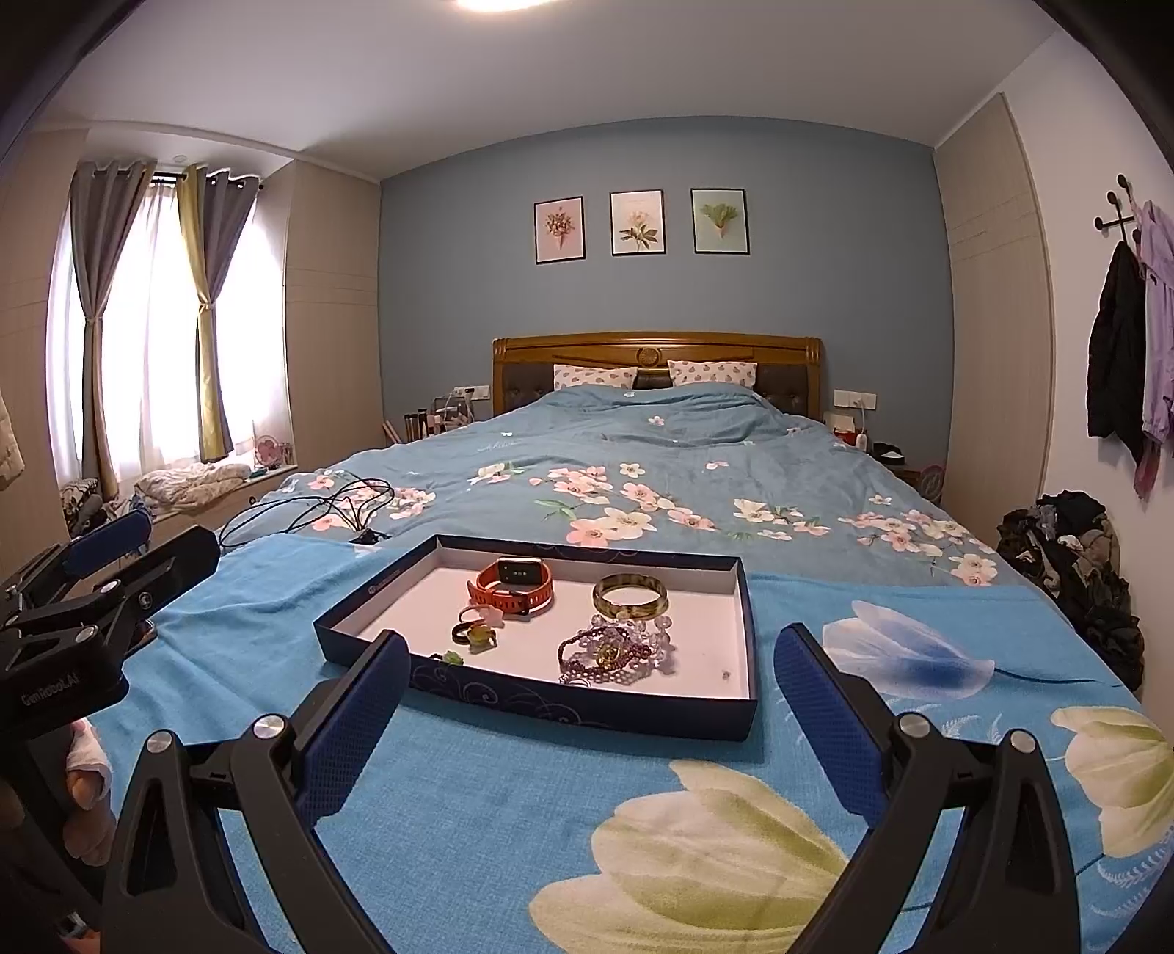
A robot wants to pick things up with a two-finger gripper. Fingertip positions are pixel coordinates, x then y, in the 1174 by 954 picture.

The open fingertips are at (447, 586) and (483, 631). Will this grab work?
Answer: No

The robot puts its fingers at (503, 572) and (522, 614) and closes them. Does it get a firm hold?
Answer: Yes

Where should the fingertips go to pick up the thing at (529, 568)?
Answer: [[459, 597], [562, 586]]

